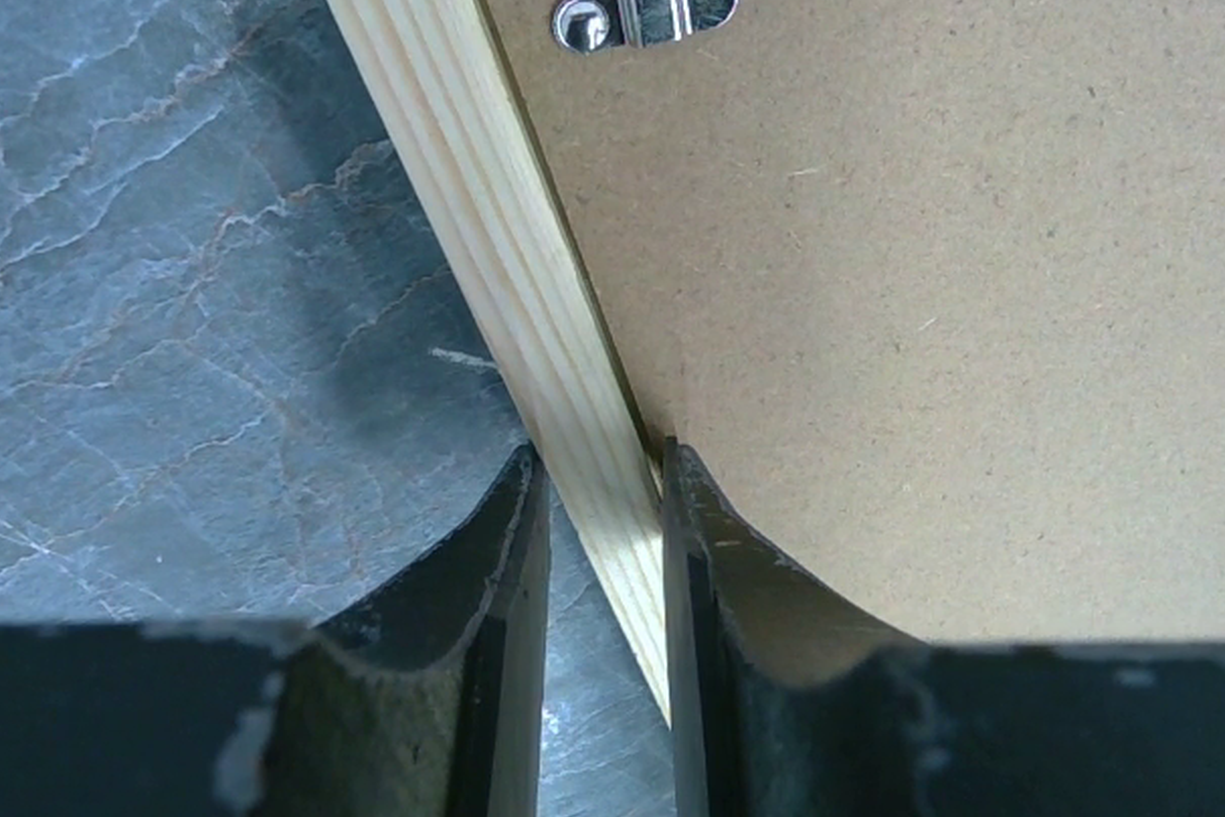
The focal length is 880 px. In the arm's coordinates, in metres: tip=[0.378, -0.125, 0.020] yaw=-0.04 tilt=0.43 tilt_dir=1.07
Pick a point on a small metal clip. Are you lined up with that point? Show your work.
Small metal clip: pixel (651, 13)
Where the gripper would land: (607, 458)
Offset right in the image: about 0.007 m
Offset up in the image: about 0.072 m
Image right, in the arm's axes = (cos(yaw), sin(yaw)) = (cos(-0.04), sin(-0.04)) = (0.999, -0.040)
Image up, in the arm's axes = (-sin(yaw), cos(yaw)) = (0.040, 0.999)
Move = offset right * image right + offset up * image up = 0.007 * (0.999, -0.040) + 0.072 * (0.040, 0.999) = (0.010, 0.072) m
New position = tip + move = (0.378, -0.125) + (0.010, 0.072) = (0.388, -0.053) m
Distance to move = sqrt(0.010^2 + 0.072^2) = 0.073 m
Lined up (within 0.02 m)? 0.073 >= 0.02, so no
